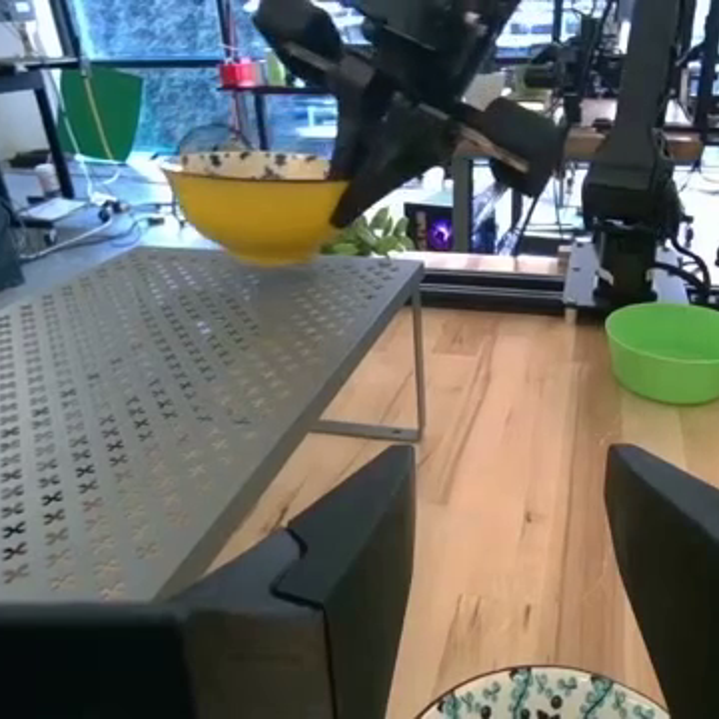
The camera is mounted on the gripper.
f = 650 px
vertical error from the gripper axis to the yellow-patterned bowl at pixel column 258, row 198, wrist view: up by 2.2 centimeters
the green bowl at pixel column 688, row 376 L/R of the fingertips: right
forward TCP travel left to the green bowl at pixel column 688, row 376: 37.0 centimeters
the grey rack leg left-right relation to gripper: left
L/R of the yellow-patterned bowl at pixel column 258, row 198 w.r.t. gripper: left
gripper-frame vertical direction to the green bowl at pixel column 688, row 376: down
